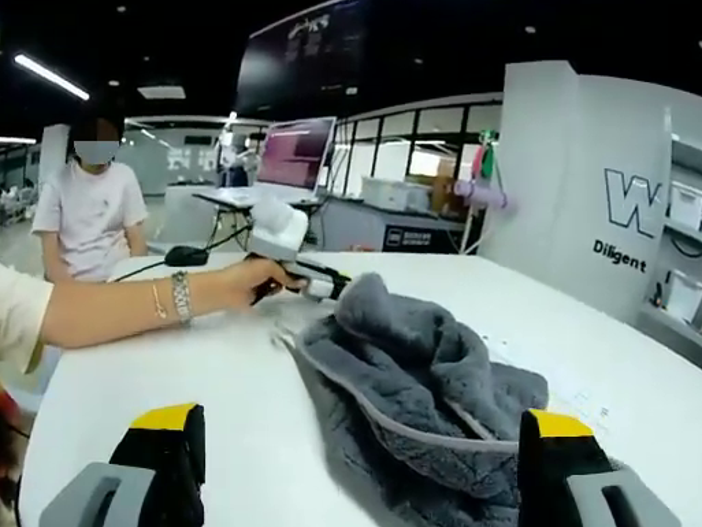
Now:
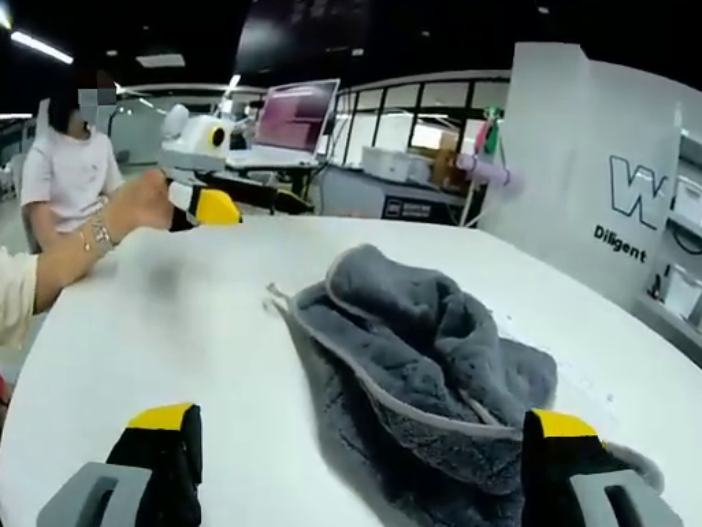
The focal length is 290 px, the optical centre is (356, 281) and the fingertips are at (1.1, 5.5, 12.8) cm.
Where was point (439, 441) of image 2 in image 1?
[428, 454]
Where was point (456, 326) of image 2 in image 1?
[451, 352]
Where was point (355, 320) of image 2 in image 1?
[356, 353]
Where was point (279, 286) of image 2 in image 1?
[286, 323]
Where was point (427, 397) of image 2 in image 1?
[419, 417]
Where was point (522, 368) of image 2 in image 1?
[511, 389]
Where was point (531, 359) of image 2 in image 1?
[521, 380]
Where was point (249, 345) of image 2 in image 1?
[260, 377]
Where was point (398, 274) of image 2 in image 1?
[397, 304]
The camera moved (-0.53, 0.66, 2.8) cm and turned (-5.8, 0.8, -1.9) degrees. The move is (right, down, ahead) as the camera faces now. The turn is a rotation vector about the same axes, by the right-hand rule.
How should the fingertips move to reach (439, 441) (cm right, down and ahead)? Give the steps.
Match in image 1: (428, 454)
Lens distortion: significant, but it mostly cancels in the depth
With the camera's turn undone = (428, 454) rotated by (5.8, -0.8, 1.9) degrees = (415, 418)
Disparity in x = 415 − 439 = -24 px
Pixels from centre = 415 − 356 = 59 px
Depth = (focal length × move right − pixels from centre × move ahead) / disparity = (290 × (-0.53) − 59 × 2.8) / (-24) = (-153.7 − 165.2) / (-24) = -318.9 / (-24) = 13.3 cm
Right of the camera ≈ 4.4 cm
Down from the camera ≈ 8.5 cm
From the fingertips = (right, down, depth) − fingertips = (4.4, 8.5, 13.3) − (1.1, 5.5, 12.8) = (3.3, 3.0, 0.5) cm
Between the fingers? no
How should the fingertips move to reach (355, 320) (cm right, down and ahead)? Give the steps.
Match in image 1: (356, 353)
Lens distortion: small
With the camera's turn undone = (356, 353) rotated by (5.8, -0.8, 1.9) degrees = (350, 322)
Disparity in x = 350 − 355 = -5 px, too small to triangulate
Depth by eye ≈ 28.4 cm
Right of the camera = (x − centre x) × depth / focal length = (355 − 356) × 28.4 / 290 = -0.1 cm
Down from the camera = (y − centre y) × depth / focal length = (320 − 281) × 28.4 / 290 = 3.8 cm
From the fingertips = (right, down, depth) − fingertips = (-0.1, 3.8, 28.4) − (1.1, 5.5, 12.8) = (-1.2, -1.7, 15.6) cm
Between the fingers? no
